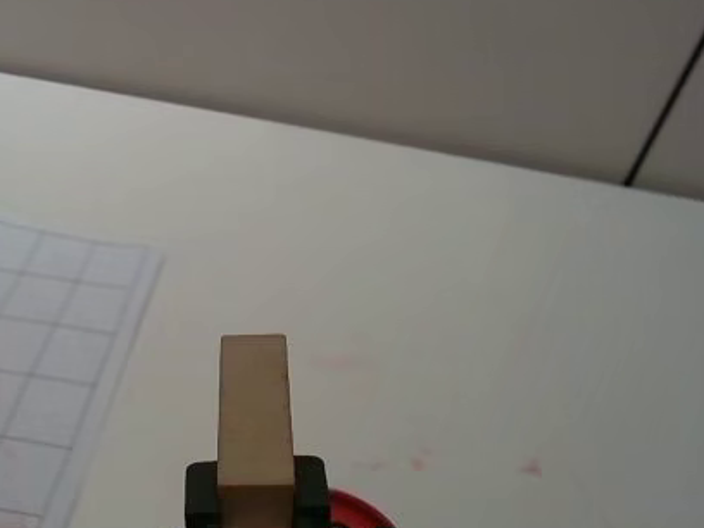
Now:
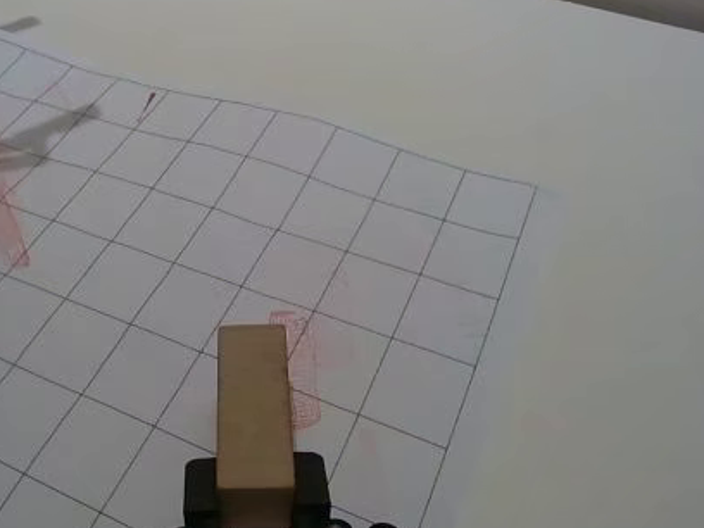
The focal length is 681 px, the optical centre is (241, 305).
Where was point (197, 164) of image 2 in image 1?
out of view
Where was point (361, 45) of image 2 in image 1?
[12, 157]
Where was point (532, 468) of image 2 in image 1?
[139, 452]
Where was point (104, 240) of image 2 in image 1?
out of view
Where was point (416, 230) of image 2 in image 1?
[52, 291]
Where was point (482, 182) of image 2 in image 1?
[104, 250]
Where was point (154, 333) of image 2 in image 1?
out of view
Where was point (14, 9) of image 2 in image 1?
out of view
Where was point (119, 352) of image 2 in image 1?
out of view
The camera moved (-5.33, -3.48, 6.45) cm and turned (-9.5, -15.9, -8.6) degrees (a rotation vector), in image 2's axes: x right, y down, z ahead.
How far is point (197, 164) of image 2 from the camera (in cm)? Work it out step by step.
Match in image 1: out of view, so can't triangulate
Estimated depth: about 25.1 cm
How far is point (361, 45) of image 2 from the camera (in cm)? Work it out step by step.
Match in image 1: (12, 157)
Lens distortion: small
With the camera's turn undone = (12, 157) rotated by (9.5, 15.9, 8.6) degrees = (235, 24)
Parallax in x = 235 - 361 = -126 px
Pixels from centre = 235 - 241 = -6 px
Depth = (focal length * move right - pixels from centre * move ahead) / parallax = (681 * (-5.33) - (-6) * 6.45) / (-126) = (-3629.73 - (-38.7)) / (-126) = -3591.03 / (-126) = 28.5 cm
